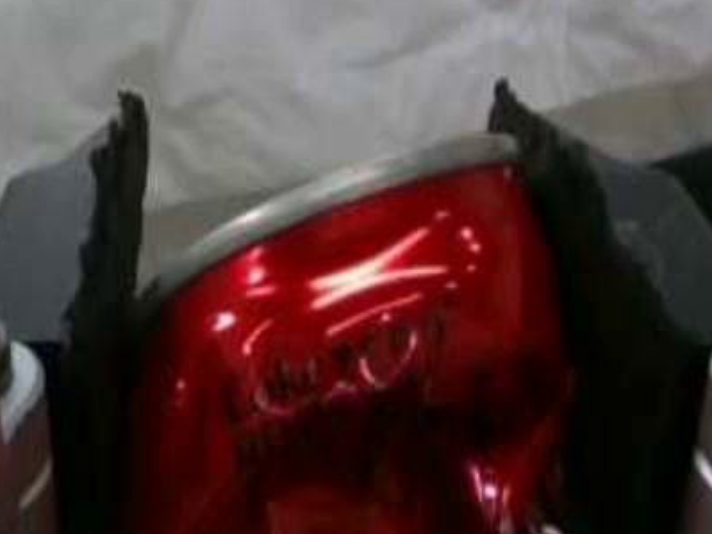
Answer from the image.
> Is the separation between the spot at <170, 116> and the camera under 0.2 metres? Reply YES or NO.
NO
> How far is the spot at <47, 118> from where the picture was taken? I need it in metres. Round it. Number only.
0.50
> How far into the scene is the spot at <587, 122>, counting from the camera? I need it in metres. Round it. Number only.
0.56
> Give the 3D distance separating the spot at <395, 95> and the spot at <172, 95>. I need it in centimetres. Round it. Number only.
13
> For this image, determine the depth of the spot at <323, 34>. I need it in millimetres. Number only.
518
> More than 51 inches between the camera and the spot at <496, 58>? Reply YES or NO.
NO
